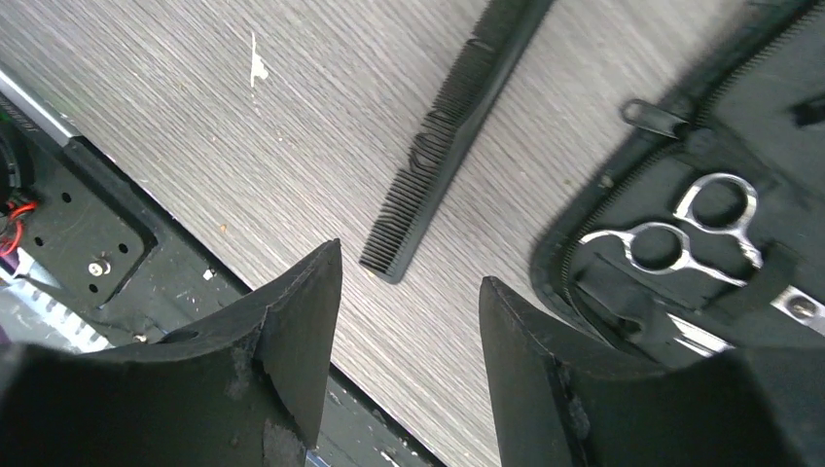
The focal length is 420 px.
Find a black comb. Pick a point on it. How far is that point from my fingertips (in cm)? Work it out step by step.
Where the fingertips would meet: pixel (406, 282), depth: about 14.9 cm
Black comb: pixel (505, 28), depth: about 17.4 cm
Ahead = object depth - fingertip depth = 17.4 - 14.9 = 2.5 cm
Right of the fingertips: about 4.1 cm
Down from the fingertips: about -10.3 cm
Straight-line distance = sqrt(ahead^2 + right^2 + down^2) = sqrt(2.5^2 + 4.1^2 + (-10.3)^2) = 11.4 cm
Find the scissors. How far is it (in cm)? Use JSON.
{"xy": [735, 229], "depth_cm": 17.5}
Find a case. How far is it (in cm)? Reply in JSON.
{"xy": [735, 124], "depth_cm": 16.4}
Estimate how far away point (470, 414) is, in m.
0.249
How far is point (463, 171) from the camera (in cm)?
19.9
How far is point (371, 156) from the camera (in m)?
0.204
